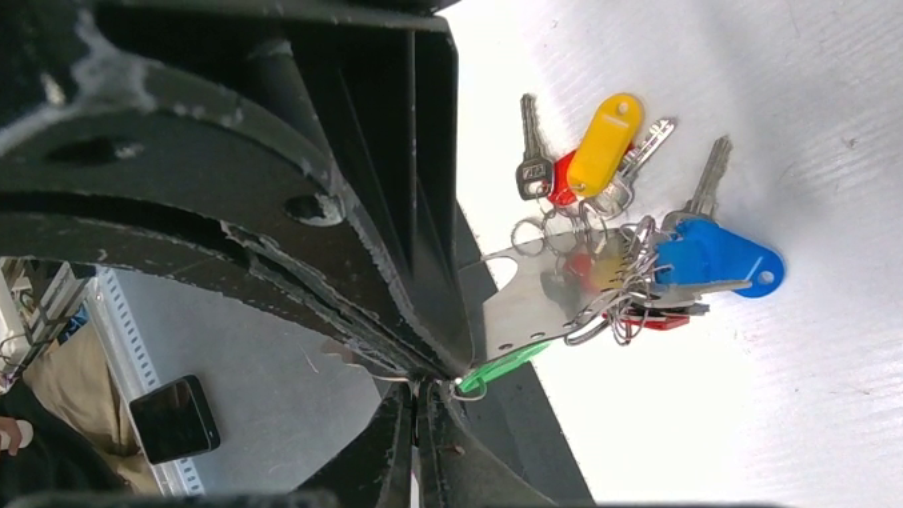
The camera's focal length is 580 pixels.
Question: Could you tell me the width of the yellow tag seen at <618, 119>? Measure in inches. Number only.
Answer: 0.8

